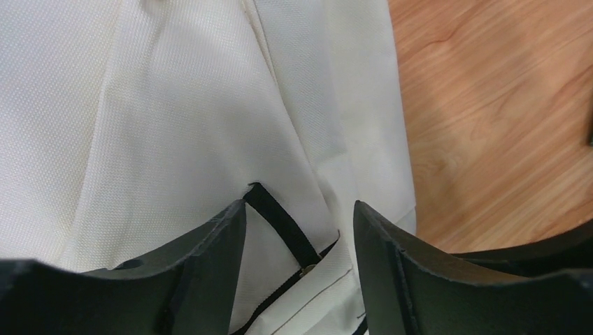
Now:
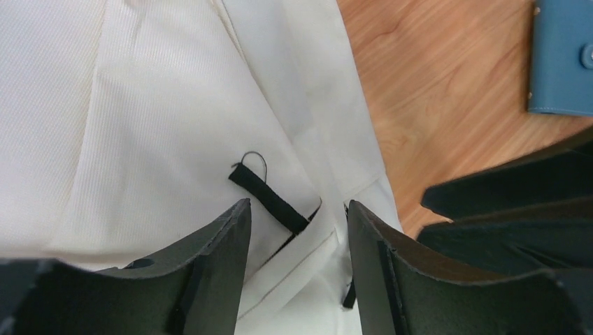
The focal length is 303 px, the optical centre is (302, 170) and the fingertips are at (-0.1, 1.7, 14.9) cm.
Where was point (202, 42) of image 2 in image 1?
[228, 56]
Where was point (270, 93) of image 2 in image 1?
[299, 115]
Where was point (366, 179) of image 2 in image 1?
[393, 213]
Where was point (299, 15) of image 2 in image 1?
[345, 25]
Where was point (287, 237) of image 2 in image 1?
[295, 271]
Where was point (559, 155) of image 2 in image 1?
out of view
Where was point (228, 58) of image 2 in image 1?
[256, 75]
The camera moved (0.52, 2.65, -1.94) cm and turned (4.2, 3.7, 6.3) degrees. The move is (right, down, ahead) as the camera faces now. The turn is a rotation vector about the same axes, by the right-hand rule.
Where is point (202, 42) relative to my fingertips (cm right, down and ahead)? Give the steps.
In image 1: (228, 56)
Lens distortion: small
Corrected for the turn = (228, 56) rotated by (-4.2, -3.7, -6.3) degrees = (198, 89)
Shift in y = 89 − 42 = 47 px
Pixels from centre = 89 − 170 = -81 px
Depth = (focal length × move down − pixels from centre × move ahead) / shift = (303 × 2.65 − (-81) × (-1.94)) / 47 = (802.95 − 157.14) / 47 = 645.81 / 47 = 13.7 cm
Right of the camera = (x − centre x) × depth / focal length = (202 − 302) × 13.7 / 303 = -4.5 cm
Down from the camera = (y − centre y) × depth / focal length = (42 − 170) × 13.7 / 303 = -5.8 cm
From the fingertips = (right, down, depth) − fingertips = (-4.5, -5.8, 13.7) − (-0.1, 1.7, 14.9) = (-4.4, -7.5, -1.2) cm
If I closed now, would that point be between the fingertips? no
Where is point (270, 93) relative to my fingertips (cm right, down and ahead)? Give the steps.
In image 1: (299, 115)
Lens distortion: small
Corrected for the turn = (299, 115) rotated by (-4.2, -3.7, -6.3) degrees = (275, 139)
Shift in y = 139 − 93 = 46 px
Pixels from centre = 139 − 170 = -31 px
Depth = (focal length × move down − pixels from centre × move ahead) / shift = (303 × 2.65 − (-31) × (-1.94)) / 46 = (802.95 − 60.14) / 46 = 742.81 / 46 = 16.1 cm
Right of the camera = (x − centre x) × depth / focal length = (270 − 302) × 16.1 / 303 = -1.7 cm
Down from the camera = (y − centre y) × depth / focal length = (93 − 170) × 16.1 / 303 = -4.1 cm
From the fingertips = (right, down, depth) − fingertips = (-1.7, -4.1, 16.1) − (-0.1, 1.7, 14.9) = (-1.6, -5.8, 1.2) cm
If I closed now, would that point be between the fingertips? no
